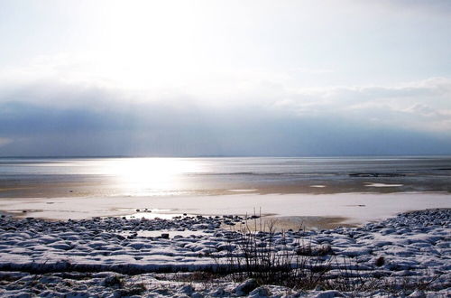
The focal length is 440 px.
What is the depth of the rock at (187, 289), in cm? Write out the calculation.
Edge pixels: (179, 290), (195, 290)
Real size: about 25.7 cm
Size in pixels = 195 - 179 = 16 px
Depth = focal length * real size / size in pixels = 440 * 25.7 / 16 = 706.8 cm
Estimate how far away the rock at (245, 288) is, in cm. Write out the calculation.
Edge pixels: (236, 294), (255, 279)
Real size: about 40.4 cm
Size in pixels = sqrt((255 - 236)^2 + (294 - 279)^2) = 24 px
Depth = focal length * real size / size in pixels = 440 * 40.4 / 24 = 740.7 cm
